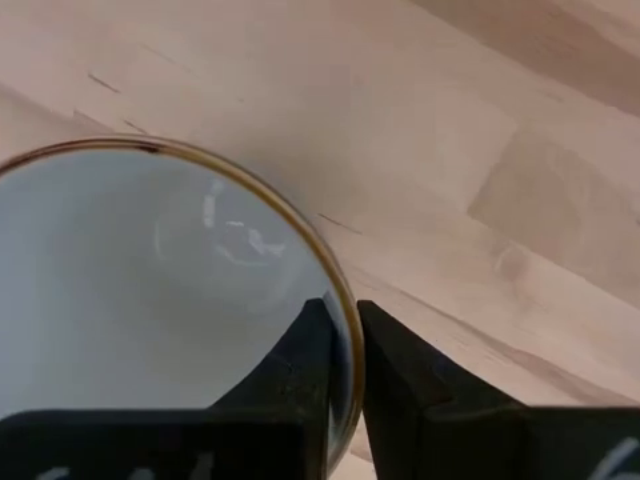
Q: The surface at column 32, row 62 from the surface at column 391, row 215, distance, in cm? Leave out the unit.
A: 17.1
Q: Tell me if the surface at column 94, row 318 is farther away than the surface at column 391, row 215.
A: no
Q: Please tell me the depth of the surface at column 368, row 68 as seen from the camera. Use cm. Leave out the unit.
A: 18.8
